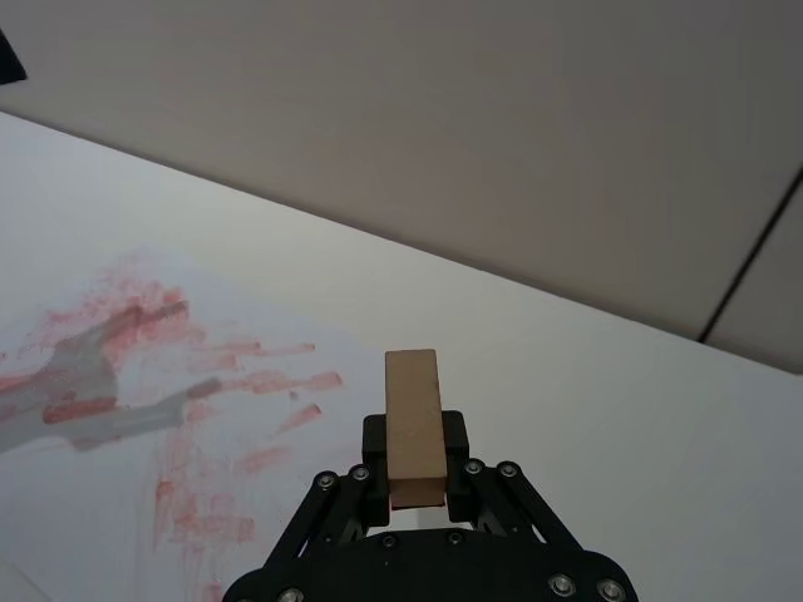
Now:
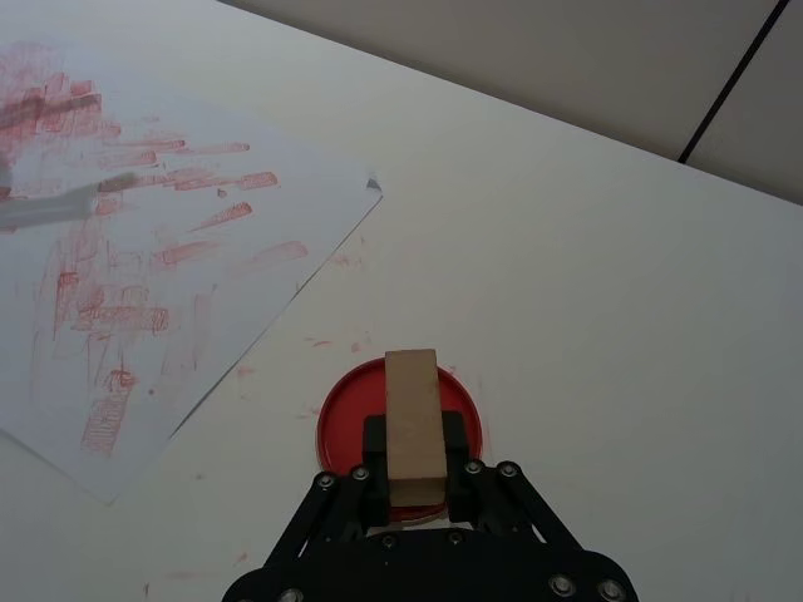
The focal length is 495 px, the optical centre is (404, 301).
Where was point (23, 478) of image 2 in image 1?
out of view
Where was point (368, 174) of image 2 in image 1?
hidden
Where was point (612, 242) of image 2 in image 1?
[647, 432]
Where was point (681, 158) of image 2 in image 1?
[701, 338]
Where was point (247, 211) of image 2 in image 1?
[317, 413]
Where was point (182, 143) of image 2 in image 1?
[257, 345]
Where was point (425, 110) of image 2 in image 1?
[466, 303]
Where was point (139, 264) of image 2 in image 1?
[226, 471]
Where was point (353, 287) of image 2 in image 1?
hidden
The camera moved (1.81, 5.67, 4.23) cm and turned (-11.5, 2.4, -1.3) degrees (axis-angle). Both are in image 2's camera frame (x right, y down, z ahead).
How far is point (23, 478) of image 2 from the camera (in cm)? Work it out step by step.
In image 1: out of view, so can't triangulate
Depth ≈ 18.9 cm
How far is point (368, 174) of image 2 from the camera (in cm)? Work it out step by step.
In image 1: hidden, so can't triangulate
Depth ≈ 30.0 cm
